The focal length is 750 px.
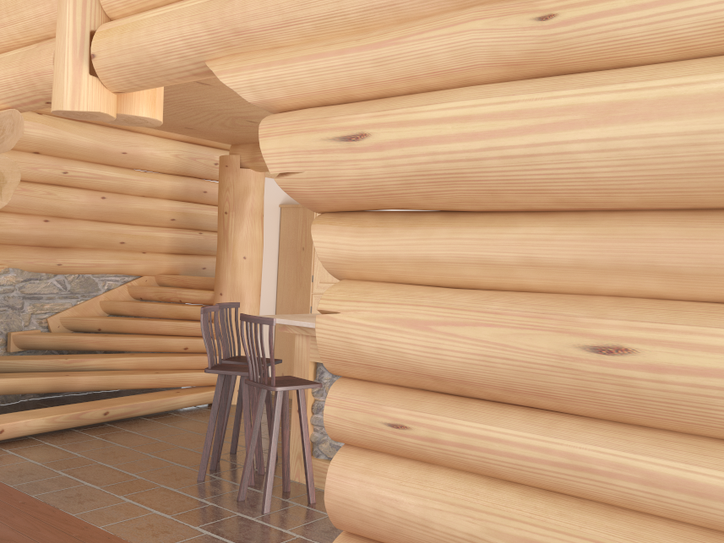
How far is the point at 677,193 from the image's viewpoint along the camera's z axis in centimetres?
255

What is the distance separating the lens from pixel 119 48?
448cm

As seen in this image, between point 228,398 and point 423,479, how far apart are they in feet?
11.1

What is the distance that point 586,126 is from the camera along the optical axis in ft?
8.65

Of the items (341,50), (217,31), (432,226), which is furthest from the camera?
(217,31)

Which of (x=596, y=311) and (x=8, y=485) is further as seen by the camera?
(x=8, y=485)

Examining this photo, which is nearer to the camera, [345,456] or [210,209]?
[345,456]

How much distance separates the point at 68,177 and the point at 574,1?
695 centimetres

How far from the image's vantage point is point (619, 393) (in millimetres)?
2601

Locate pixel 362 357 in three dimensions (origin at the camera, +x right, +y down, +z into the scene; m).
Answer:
(0.00, 0.38, 3.28)

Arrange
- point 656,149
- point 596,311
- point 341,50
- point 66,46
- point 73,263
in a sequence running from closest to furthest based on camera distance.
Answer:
point 656,149 < point 596,311 < point 341,50 < point 66,46 < point 73,263

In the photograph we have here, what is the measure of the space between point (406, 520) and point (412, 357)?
674 millimetres

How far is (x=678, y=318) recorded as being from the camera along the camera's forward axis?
253 centimetres

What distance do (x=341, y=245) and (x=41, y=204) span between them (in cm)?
581

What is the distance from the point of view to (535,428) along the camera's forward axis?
9.26 feet

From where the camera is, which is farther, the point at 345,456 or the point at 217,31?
the point at 217,31

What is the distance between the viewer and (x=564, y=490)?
2.77 m

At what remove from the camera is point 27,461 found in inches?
232

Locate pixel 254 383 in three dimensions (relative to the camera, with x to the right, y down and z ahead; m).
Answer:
(-0.74, 0.77, 5.14)

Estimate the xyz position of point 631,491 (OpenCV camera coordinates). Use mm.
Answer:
(918, 749, 2585)

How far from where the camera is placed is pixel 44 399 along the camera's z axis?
27.5 ft

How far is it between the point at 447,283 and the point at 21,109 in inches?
157

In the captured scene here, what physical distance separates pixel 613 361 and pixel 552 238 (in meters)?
0.54
